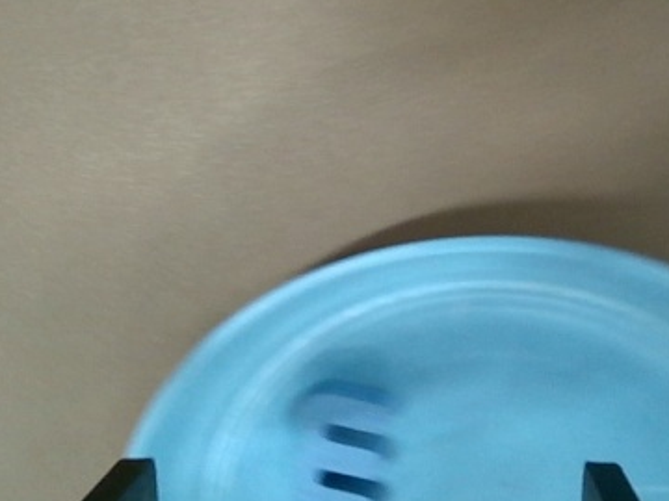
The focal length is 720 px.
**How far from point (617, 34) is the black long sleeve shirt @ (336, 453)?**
I'd need a view that shows the black long sleeve shirt, and this one doesn't.

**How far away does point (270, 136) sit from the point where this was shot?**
approx. 18 cm

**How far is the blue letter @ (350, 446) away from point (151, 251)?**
approx. 7 cm

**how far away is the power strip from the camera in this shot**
I'd need a view that shows the power strip, and this one doesn't.

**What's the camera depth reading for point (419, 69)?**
approx. 17 cm

